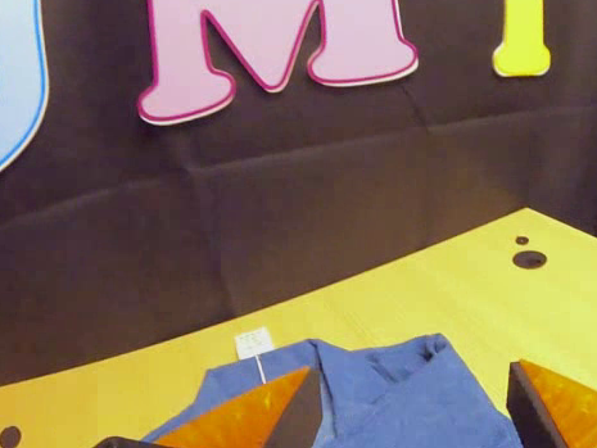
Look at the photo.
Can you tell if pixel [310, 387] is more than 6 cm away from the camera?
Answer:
Yes.
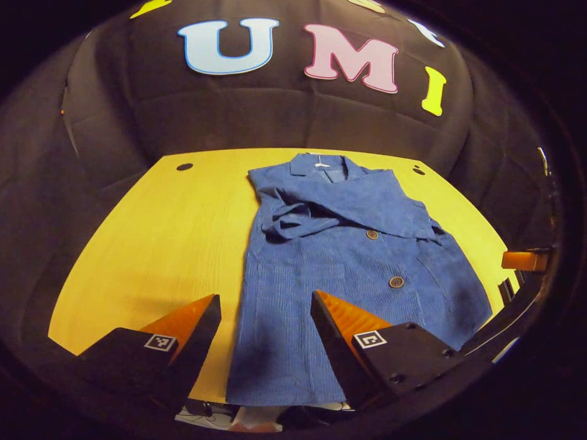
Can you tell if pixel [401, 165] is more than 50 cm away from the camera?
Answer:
Yes.
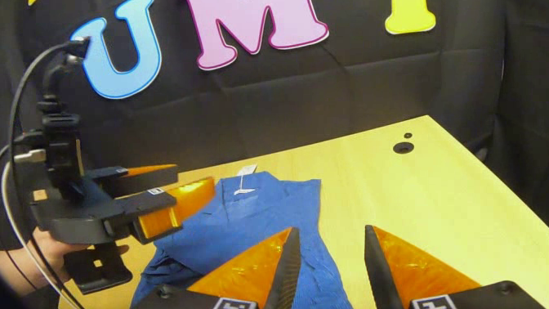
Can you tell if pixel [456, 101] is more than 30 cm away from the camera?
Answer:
Yes.
